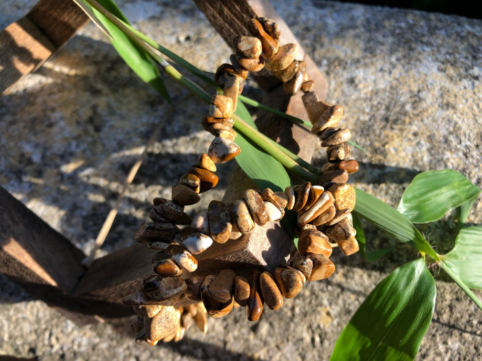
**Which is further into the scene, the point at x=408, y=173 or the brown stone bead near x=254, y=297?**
The point at x=408, y=173 is more distant.

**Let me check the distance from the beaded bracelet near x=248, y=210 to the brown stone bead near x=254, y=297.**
It's about 0.023 m.

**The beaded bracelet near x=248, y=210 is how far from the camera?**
0.134 m or so.

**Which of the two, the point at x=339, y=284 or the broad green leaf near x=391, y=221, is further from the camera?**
It's the point at x=339, y=284.

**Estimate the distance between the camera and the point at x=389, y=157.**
It's about 0.215 m away.

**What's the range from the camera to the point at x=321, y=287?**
About 0.199 m.

